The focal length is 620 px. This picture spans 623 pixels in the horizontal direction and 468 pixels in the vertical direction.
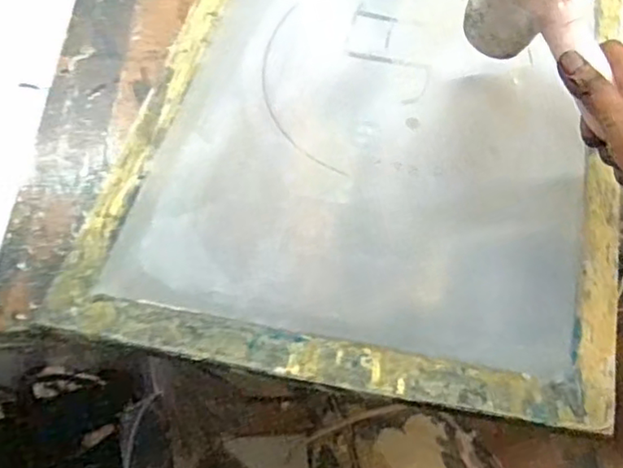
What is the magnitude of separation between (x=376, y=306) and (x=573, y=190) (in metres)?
0.183

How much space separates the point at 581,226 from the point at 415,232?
0.433 feet

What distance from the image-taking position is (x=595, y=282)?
44.1 cm

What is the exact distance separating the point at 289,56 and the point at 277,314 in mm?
236

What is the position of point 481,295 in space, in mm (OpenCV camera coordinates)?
(130, 47, 464)

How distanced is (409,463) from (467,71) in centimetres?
35.0

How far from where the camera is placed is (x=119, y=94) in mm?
613

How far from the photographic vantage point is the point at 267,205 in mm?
516

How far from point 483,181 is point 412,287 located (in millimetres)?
107

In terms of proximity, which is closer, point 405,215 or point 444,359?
point 444,359

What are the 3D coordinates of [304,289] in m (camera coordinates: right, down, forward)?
(-0.003, 0.040, 0.481)

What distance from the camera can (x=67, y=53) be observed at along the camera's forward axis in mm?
650

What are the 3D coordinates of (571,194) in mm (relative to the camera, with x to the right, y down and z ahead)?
(209, -30, 472)

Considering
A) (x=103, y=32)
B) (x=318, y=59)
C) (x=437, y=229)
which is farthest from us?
(x=103, y=32)

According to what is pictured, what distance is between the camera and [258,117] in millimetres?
546

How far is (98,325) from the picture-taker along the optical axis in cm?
48.3

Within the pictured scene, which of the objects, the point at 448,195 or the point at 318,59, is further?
the point at 318,59

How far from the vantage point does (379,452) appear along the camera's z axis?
0.568 metres

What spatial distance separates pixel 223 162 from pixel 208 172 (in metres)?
0.015

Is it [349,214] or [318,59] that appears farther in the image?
[318,59]

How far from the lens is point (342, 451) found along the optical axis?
590 mm

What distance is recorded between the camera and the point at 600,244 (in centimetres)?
45.3

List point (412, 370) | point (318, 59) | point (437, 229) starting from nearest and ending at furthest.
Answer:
point (412, 370) < point (437, 229) < point (318, 59)
